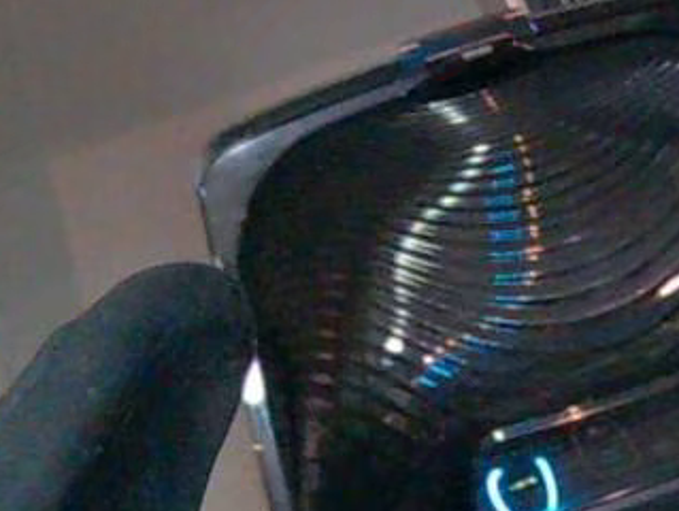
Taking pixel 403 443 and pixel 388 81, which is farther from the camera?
pixel 388 81

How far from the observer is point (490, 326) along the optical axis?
590 millimetres

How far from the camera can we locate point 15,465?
65 mm

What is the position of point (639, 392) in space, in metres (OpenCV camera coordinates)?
(0.202, 0.094, 0.568)

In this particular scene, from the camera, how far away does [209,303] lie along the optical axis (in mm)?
94

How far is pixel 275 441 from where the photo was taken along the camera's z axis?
623 millimetres

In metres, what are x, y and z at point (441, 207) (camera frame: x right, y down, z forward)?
(0.075, -0.034, 0.630)

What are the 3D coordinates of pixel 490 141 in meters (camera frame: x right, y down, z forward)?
(0.114, -0.085, 0.647)

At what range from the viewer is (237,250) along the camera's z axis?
0.690 meters

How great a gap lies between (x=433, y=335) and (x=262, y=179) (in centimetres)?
19.6

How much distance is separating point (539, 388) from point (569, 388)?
0.020 metres

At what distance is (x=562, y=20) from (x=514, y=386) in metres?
0.307

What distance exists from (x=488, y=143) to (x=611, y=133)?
93mm

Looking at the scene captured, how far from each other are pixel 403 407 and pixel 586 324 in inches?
5.37

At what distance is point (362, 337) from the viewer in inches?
24.00

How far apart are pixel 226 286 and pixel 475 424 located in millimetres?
500

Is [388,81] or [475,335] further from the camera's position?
[388,81]

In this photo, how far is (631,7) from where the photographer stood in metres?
0.685

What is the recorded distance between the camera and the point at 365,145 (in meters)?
0.673

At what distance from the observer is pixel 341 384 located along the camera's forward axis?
60.5 cm
